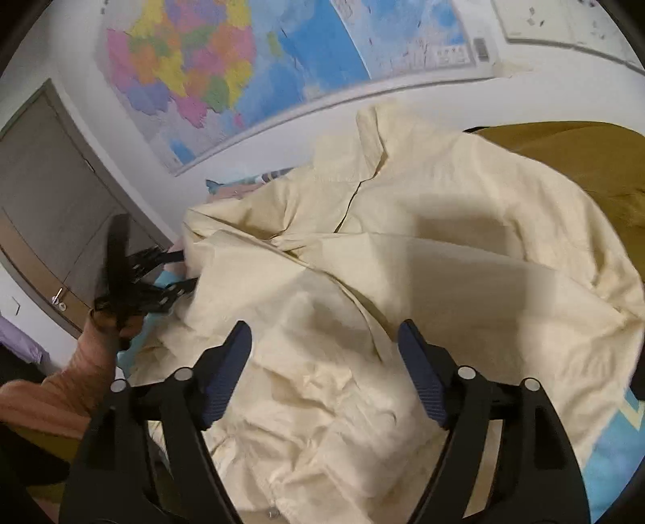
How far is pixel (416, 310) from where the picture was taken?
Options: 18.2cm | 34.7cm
18.2cm
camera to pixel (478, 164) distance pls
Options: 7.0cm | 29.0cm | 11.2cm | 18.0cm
18.0cm
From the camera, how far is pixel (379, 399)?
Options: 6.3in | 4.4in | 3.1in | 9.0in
6.3in
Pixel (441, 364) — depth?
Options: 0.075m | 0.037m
0.075m
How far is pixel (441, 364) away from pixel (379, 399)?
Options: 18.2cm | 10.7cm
10.7cm
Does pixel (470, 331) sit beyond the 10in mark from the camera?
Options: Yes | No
No
